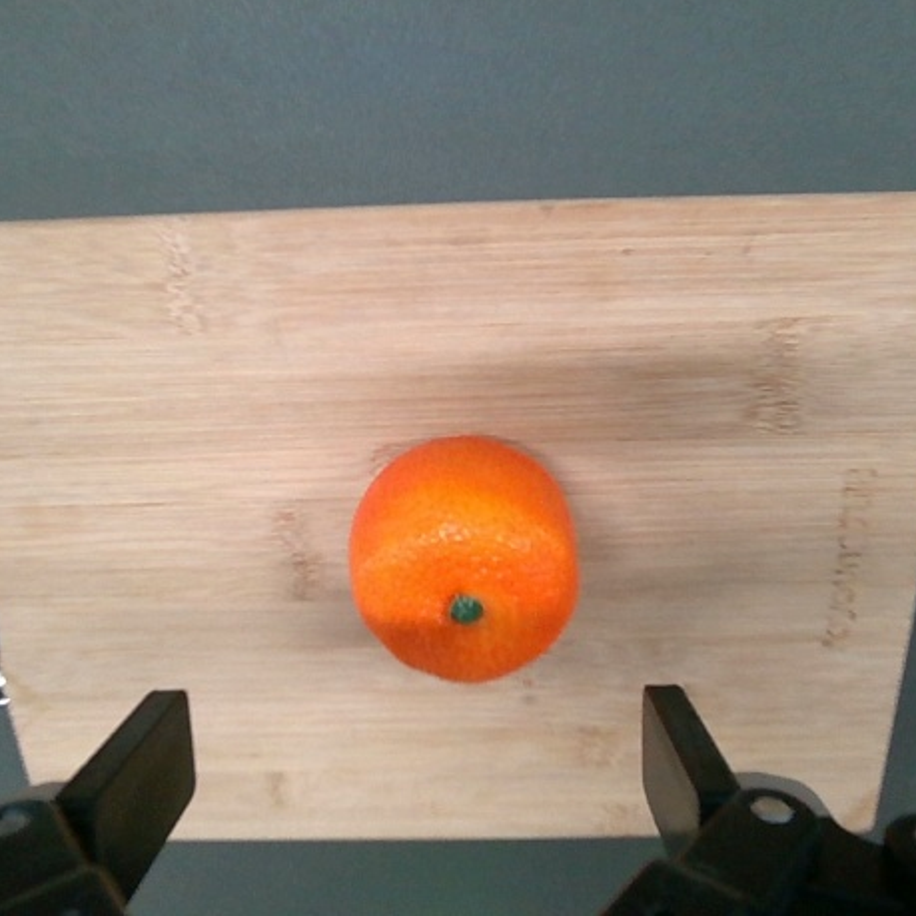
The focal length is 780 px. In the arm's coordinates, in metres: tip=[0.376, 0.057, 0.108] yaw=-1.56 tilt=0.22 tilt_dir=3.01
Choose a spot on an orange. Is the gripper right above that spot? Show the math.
Orange: pixel (463, 559)
Spot straight below the gripper: (435, 622)
Error right in the image ≈ 0.008 m
Error up in the image ≈ 0.019 m
Image right, in the arm's axes = (cos(yaw), sin(yaw)) = (cos(-1.56), sin(-1.56)) = (0.011, -1.000)
Image up, in the arm's axes = (-sin(yaw), cos(yaw)) = (1.000, 0.011)
Move = error right × image right + error up × image up = 0.008 × (0.011, -1.000) + 0.019 × (1.000, 0.011) = (0.019, -0.008) m
New position = tip + move = (0.376, 0.057) + (0.019, -0.008) = (0.395, 0.049) m
Distance to move = √(0.019² + (-0.008)²) = 0.021 m
Lined up (within 0.02 m)? 0.021 ≥ 0.02, so no
